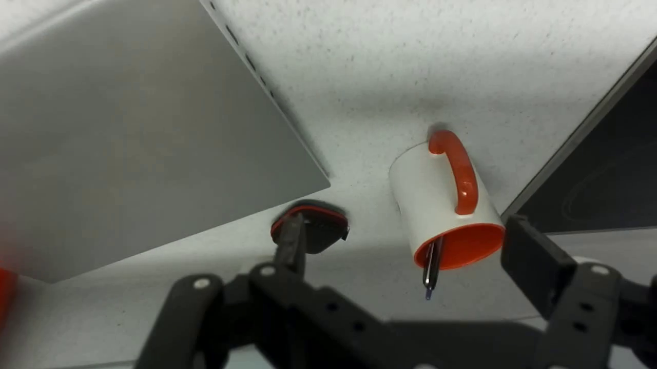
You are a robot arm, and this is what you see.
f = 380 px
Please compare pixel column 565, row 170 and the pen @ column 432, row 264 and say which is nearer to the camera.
pen @ column 432, row 264
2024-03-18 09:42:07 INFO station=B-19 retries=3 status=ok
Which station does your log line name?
B-19
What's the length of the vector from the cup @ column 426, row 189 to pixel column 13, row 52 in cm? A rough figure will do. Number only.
30
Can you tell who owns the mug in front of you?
No, I can't tell who owns the mug from this photo.
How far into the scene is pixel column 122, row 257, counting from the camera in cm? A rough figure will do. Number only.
42
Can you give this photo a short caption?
Tipped mug on a speckled counter
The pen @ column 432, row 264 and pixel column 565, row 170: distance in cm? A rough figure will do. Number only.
21
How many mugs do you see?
One
